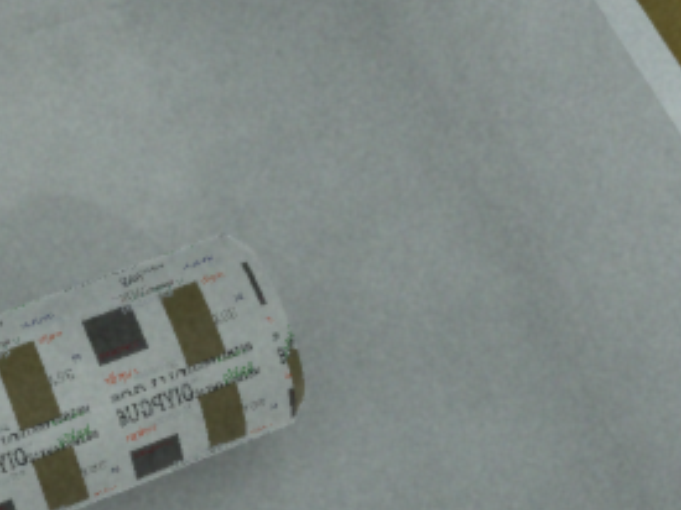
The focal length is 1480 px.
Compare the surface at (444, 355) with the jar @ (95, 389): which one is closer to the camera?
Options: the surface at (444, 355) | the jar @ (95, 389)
the jar @ (95, 389)
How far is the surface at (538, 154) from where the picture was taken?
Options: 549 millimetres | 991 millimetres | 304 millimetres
549 millimetres
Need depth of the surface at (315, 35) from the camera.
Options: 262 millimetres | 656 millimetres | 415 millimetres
656 millimetres
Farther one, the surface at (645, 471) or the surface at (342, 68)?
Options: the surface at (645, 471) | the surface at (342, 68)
the surface at (342, 68)
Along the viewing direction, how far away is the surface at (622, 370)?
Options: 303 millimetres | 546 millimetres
546 millimetres
